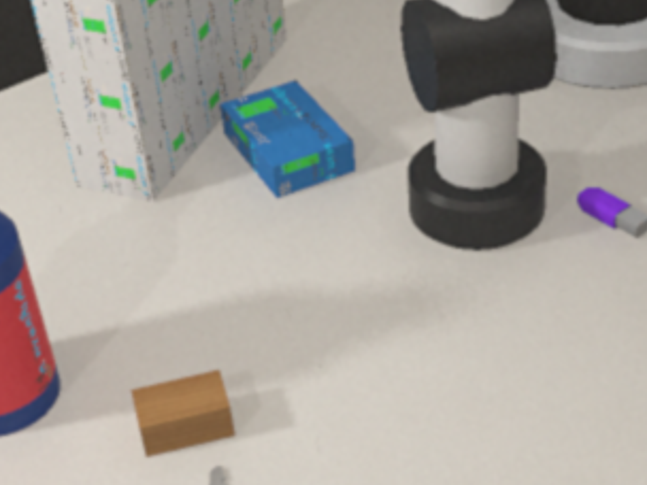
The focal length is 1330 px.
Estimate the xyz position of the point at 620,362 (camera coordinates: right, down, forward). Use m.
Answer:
(0.155, 0.063, 0.685)

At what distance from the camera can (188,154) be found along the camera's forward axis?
2.813ft

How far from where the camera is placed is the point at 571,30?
0.884 m

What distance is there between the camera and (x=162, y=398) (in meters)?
0.660

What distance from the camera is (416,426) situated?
661mm

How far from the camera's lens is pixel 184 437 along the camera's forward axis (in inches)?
25.83

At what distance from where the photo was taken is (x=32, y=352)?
66.4 centimetres

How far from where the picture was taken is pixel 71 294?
30.00 inches

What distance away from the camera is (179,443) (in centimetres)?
65.8

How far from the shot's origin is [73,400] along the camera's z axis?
27.31 inches
